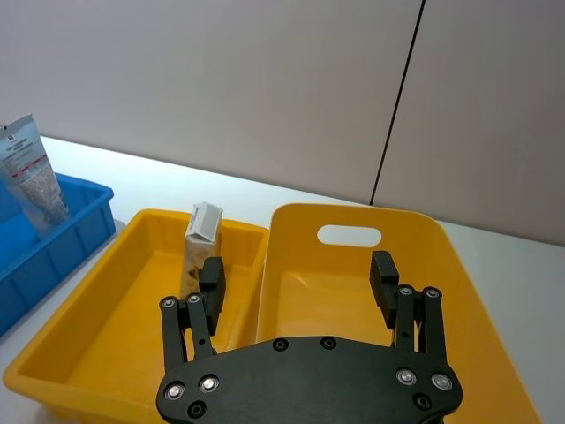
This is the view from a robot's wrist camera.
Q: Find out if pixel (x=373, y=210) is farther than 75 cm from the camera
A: No
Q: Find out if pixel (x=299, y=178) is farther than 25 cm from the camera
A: Yes
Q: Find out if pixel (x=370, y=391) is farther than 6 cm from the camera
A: Yes
